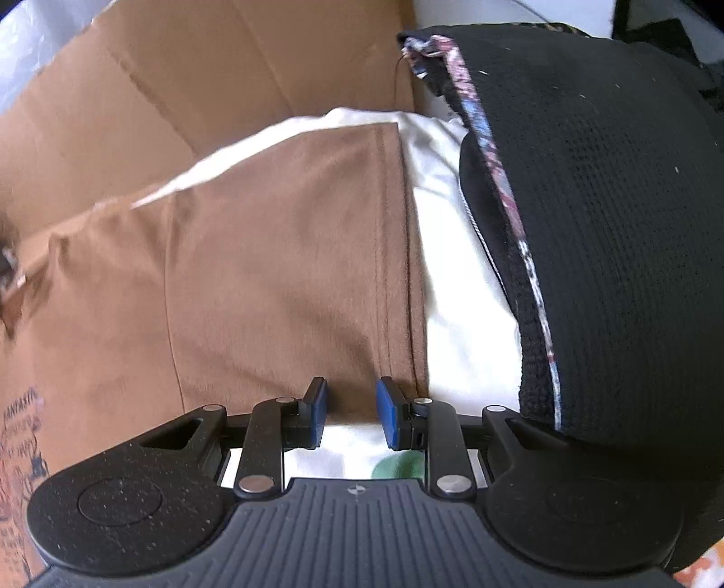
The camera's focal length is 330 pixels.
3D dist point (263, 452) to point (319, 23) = 24.6 cm
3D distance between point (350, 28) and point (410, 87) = 6.8 cm
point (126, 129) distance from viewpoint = 25.0 cm
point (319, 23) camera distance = 16.8 cm
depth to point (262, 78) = 21.1 cm
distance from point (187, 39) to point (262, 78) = 7.1 cm
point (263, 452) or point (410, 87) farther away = Point (410, 87)
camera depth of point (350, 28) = 17.3 cm
